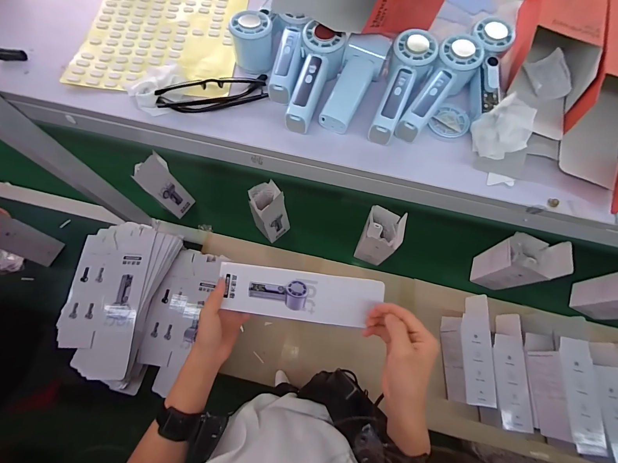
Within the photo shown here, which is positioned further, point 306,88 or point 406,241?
point 406,241

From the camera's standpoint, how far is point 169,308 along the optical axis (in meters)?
0.648

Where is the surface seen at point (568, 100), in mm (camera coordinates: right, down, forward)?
(358, -181, 411)

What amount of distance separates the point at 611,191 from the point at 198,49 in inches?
23.95

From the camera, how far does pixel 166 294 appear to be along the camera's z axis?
65.6 centimetres

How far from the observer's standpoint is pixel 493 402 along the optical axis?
2.100 feet

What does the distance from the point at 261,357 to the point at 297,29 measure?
2.229ft

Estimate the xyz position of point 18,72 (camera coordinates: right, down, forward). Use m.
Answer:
(-0.422, -0.232, 0.434)

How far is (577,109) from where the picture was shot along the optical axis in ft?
1.253

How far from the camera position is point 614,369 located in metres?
0.661

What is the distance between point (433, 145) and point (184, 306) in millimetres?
583

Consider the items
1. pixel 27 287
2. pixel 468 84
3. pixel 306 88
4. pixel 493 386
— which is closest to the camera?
pixel 306 88

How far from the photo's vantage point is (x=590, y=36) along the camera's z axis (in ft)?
1.216

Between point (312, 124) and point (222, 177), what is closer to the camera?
point (312, 124)

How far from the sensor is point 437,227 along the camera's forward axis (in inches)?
37.76

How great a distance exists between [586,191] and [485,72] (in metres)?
0.204

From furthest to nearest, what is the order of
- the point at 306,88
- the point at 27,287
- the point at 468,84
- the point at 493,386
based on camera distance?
the point at 27,287, the point at 493,386, the point at 468,84, the point at 306,88

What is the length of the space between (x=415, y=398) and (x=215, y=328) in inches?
11.10

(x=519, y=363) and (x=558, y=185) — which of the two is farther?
(x=519, y=363)

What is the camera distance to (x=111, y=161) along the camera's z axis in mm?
652

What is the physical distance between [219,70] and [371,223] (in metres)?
0.432

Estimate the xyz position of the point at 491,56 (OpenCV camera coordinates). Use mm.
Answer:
(245, -234, 400)

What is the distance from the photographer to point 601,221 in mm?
360
